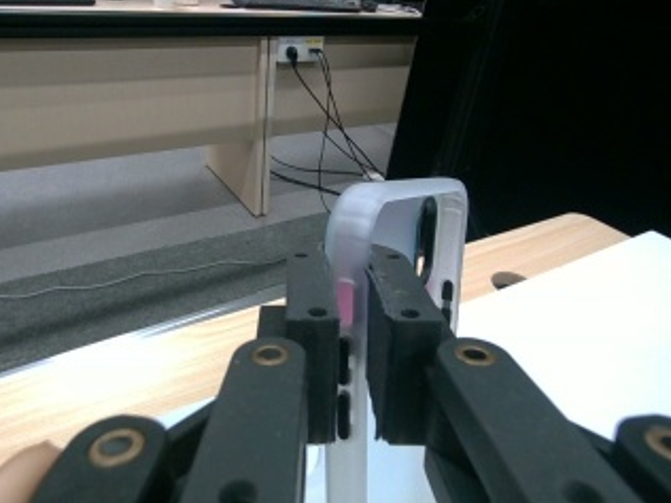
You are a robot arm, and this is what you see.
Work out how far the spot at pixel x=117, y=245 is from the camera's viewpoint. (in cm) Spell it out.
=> one hundred fifty-eight centimetres
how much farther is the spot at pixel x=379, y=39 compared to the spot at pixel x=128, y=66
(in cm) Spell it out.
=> thirty-five centimetres
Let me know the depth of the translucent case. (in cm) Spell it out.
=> fourteen centimetres
